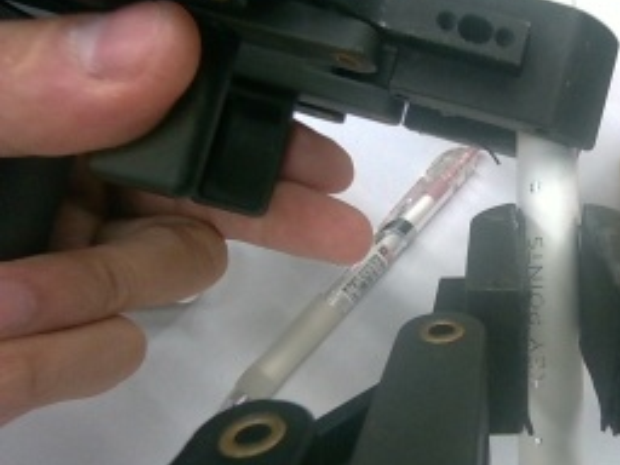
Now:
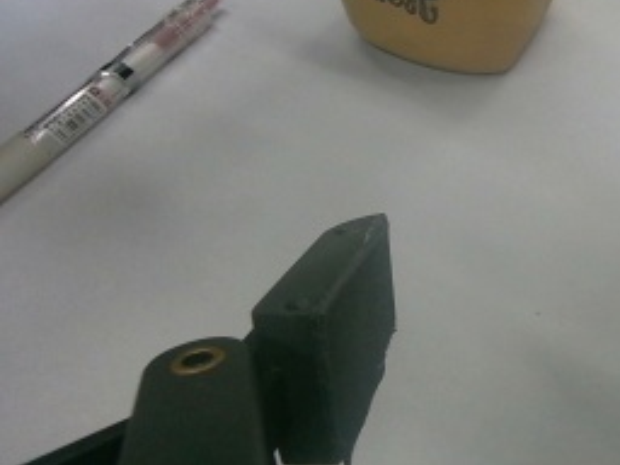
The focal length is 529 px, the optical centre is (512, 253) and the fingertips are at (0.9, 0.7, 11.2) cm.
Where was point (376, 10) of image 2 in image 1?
out of view
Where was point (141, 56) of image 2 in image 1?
[418, 210]
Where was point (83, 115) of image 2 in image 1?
[372, 275]
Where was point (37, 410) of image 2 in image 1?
out of view
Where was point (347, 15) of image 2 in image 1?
out of view
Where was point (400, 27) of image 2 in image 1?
out of view
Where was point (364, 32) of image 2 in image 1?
out of view
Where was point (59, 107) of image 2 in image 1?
[355, 269]
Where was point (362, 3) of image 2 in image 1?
out of view
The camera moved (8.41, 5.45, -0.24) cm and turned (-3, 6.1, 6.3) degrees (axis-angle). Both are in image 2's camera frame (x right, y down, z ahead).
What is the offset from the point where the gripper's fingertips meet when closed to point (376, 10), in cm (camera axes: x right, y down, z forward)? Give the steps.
In image 1: out of view, so can't triangulate
Estimated depth: about 18.9 cm
Right of the camera = (x - centre x) * depth / focal length = (376 - 512) * 18.9 / 529 = -4.9 cm
Down from the camera = (y - centre y) * depth / focal length = (10 - 253) * 18.9 / 529 = -8.7 cm
Offset = (right, down, depth) - fingertips = (-4.9, -8.7, 18.9) - (0.9, 0.7, 11.2) = (-5.8, -9.4, 7.7) cm
Is that point where the fingertips would close? no
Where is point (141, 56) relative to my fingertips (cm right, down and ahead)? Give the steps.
In image 1: (418, 210)
Lens distortion: small
Corrected for the turn = (418, 210) rotated by (3, -6.1, -6.3) degrees = (352, 195)
Parallax in x = 352 - 141 = 211 px
Pixels from centre = 352 - 512 = -160 px
Depth = (focal length * move right - pixels from centre * move ahead) / parallax = (529 * 8.41 - (-160) * (-0.24)) / 211 = (4448.89 - 38.4) / 211 = 4410.49 / 211 = 20.9 cm
Right of the camera: about -14.8 cm
Down from the camera: about -7.9 cm
Offset = (right, down, depth) - fingertips = (-14.8, -7.9, 20.9) - (0.9, 0.7, 11.2) = (-15.7, -8.6, 9.7) cm
Is that point where the fingertips would close? no
